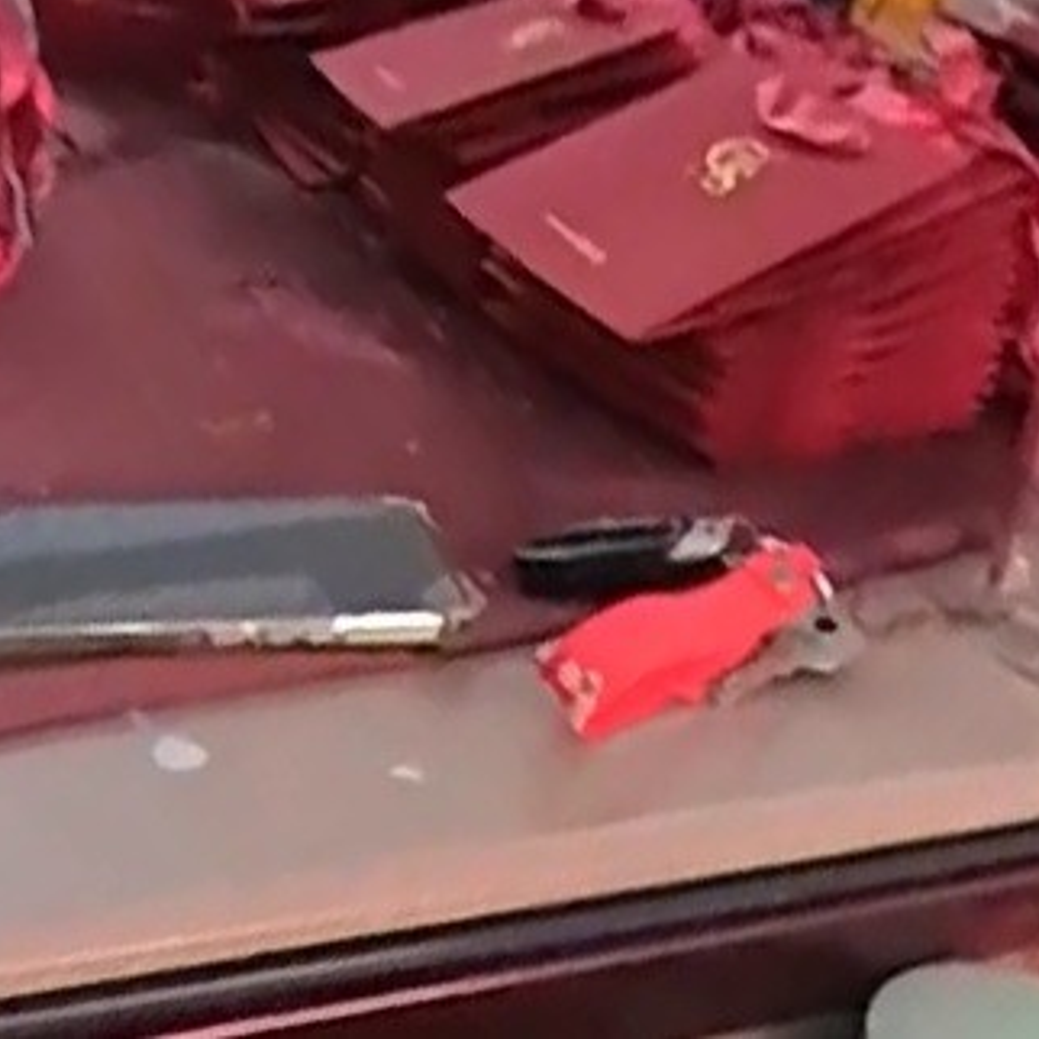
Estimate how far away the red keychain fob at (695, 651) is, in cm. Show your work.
Edge pixels: (542, 677), (822, 568)
Actual size: about 8.2 cm
Apparent size = sqrt((822 - 542)^2 + (677 - 568)^2) = 300 px
Focal length: about 1900 px
Depth = focal length * actual size / apparent size = 1900 * 8.2 / 300 = 51.9 cm
